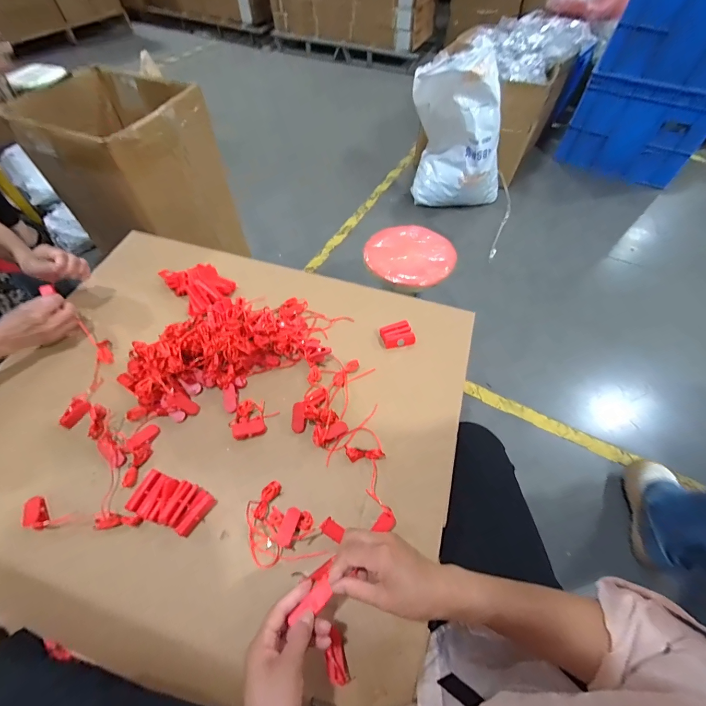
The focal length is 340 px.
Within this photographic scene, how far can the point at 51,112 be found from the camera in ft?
3.046

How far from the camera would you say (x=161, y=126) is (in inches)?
31.76

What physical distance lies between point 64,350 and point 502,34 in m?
2.488

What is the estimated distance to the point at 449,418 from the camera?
0.580 metres

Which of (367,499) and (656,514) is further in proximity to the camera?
(656,514)

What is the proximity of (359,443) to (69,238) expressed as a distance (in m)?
1.576

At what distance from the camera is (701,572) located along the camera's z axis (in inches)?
28.22

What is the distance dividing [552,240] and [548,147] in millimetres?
1148

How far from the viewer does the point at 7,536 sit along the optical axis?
0.447 m

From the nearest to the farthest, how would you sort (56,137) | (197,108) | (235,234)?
(56,137) → (197,108) → (235,234)

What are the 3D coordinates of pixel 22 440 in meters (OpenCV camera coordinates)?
(-0.544, 0.144, 0.552)

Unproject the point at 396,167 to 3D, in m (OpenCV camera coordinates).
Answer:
(0.239, -1.027, 1.864)

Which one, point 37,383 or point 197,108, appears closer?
point 37,383

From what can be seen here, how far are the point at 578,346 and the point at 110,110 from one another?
176.3cm

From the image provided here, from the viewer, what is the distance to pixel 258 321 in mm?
653

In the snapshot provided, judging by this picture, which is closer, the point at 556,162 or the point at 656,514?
the point at 656,514

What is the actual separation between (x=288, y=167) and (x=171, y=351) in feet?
5.334

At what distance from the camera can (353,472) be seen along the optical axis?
1.715ft

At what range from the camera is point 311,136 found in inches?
70.06

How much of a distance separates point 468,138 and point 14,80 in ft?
7.956

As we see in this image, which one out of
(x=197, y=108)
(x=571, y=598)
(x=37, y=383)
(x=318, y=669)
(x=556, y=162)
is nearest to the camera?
(x=571, y=598)

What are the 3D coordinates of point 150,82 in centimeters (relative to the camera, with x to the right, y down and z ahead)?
(-57.5, -76.6, 95.2)

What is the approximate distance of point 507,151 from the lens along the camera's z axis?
1561mm
